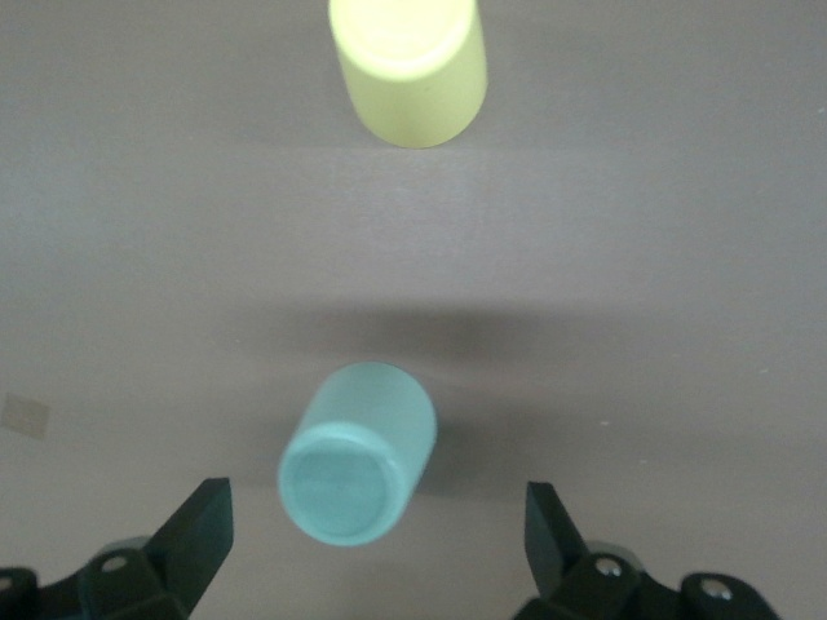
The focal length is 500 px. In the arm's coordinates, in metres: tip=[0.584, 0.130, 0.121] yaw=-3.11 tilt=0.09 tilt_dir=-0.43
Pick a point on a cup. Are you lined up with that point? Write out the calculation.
Cup: pixel (357, 450)
Going straight down, the gripper lands at: (401, 438)
Error right in the image ≈ -0.017 m
Error up in the image ≈ -0.001 m
Image right, in the arm's axes = (cos(yaw), sin(yaw)) = (cos(-3.11), sin(-3.11)) = (-1.000, -0.032)
Image up, in the arm's axes = (-sin(yaw), cos(yaw)) = (0.032, -1.000)
Move = error right × image right + error up × image up = -0.017 × (-1.000, -0.032) + (-0.001) × (0.032, -1.000) = (0.017, 0.002) m
Target = tip + move = (0.584, 0.130) + (0.017, 0.002) = (0.601, 0.132) m
Distance to move = √(0.017² + 0.002²) = 0.017 m
Lined up (within 0.02 m)? 0.017 < 0.02, so yes
